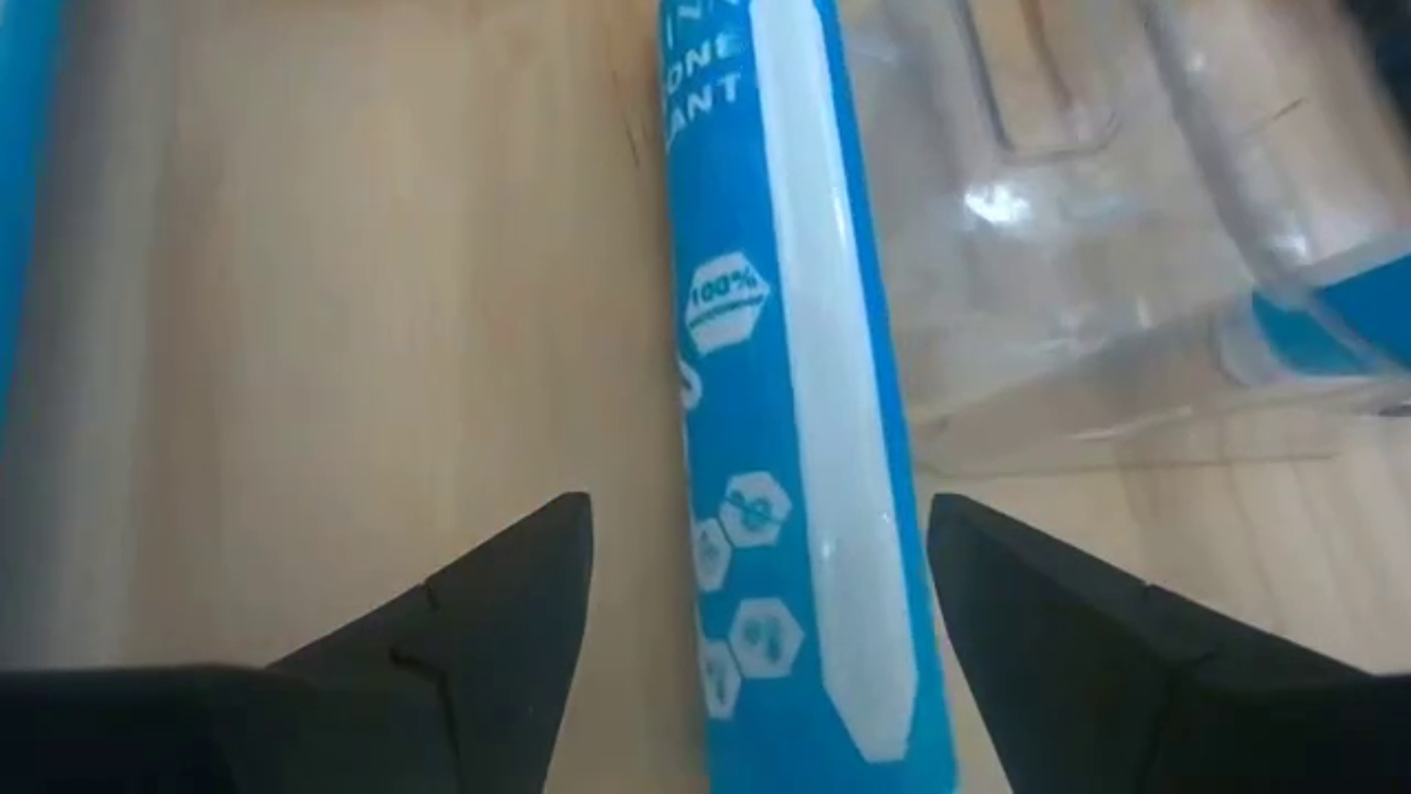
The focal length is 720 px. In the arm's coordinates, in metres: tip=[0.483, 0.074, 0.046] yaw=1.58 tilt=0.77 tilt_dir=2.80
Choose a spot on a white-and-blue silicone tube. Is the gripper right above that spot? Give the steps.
White-and-blue silicone tube: at (794, 420)
Going straight down, the gripper lands at: (709, 545)
Offset right in the image: about 0.011 m
Offset up in the image: about 0.021 m
Image right, in the arm's axes = (cos(yaw), sin(yaw)) = (cos(1.58), sin(1.58)) = (-0.009, 1.000)
Image up, in the arm's axes = (-sin(yaw), cos(yaw)) = (-1.000, -0.009)
Move = offset right * image right + offset up * image up = 0.011 * (-0.009, 1.000) + 0.021 * (-1.000, -0.009) = (-0.021, 0.011) m
New position = tip + move = (0.483, 0.074) + (-0.021, 0.011) = (0.462, 0.085) m
Length of the move = sqrt((-0.021)^2 + 0.011^2) = 0.024 m
Lined up (within 0.02 m)? 0.024 >= 0.02, so no
